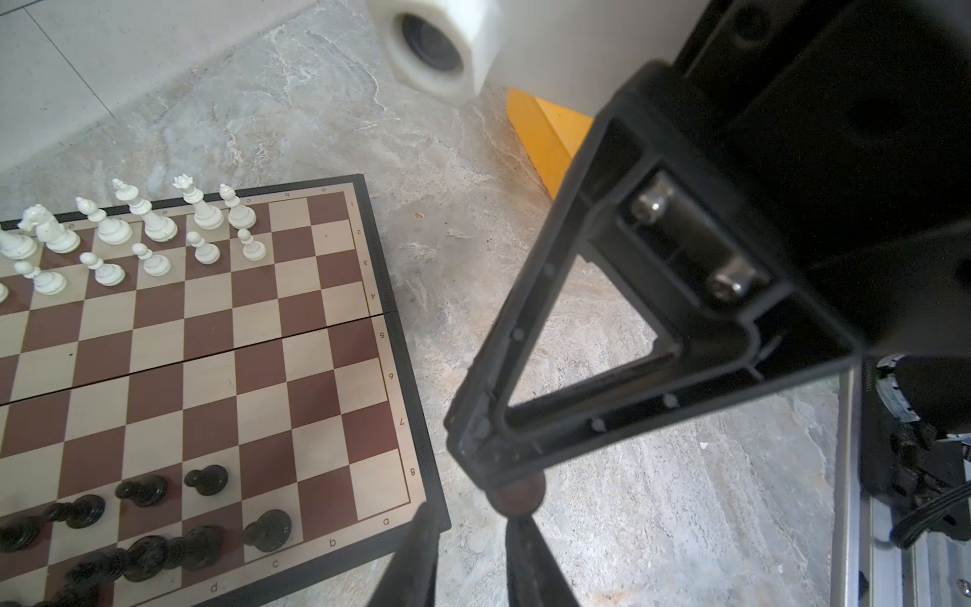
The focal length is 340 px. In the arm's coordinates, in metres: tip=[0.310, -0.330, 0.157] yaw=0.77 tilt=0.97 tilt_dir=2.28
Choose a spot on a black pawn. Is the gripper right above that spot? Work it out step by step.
Black pawn: pixel (264, 534)
Going straight down, the gripper lands at: (443, 522)
Offset right in the picture ≈ -0.100 m
Offset up in the picture ≈ -0.004 m
Picture right, in the arm's axes = (cos(yaw), sin(yaw)) = (cos(0.77), sin(0.77)) = (0.718, 0.696)
Picture up, in the arm's axes = (-sin(yaw), cos(yaw)) = (-0.696, 0.718)
Move = offset right × picture right + offset up × picture up = -0.100 × (0.718, 0.696) + (-0.004) × (-0.696, 0.718) = (-0.069, -0.072) m
New position = tip + move = (0.310, -0.330) + (-0.069, -0.072) = (0.241, -0.402) m
Distance to move = √((-0.069)² + (-0.072)²) = 0.100 m
Lined up (within 0.02 m)? 0.100 ≥ 0.02, so no
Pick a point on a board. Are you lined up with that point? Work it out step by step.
Board: pixel (237, 363)
Going straight down, the gripper lands at: (443, 522)
Offset right in the picture ≈ -0.146 m
Offset up in the picture ≈ 0.092 m
Picture right, in the arm's axes = (cos(yaw), sin(yaw)) = (cos(0.77), sin(0.77)) = (0.718, 0.696)
Picture up, in the arm's axes = (-sin(yaw), cos(yaw)) = (-0.696, 0.718)
Move = offset right × picture right + offset up × picture up = -0.146 × (0.718, 0.696) + 0.092 × (-0.696, 0.718) = (-0.169, -0.036) m
New position = tip + move = (0.310, -0.330) + (-0.169, -0.036) = (0.141, -0.366) m
Distance to move = √((-0.169)² + (-0.036)²) = 0.173 m
Lined up (within 0.02 m)? 0.173 ≥ 0.02, so no
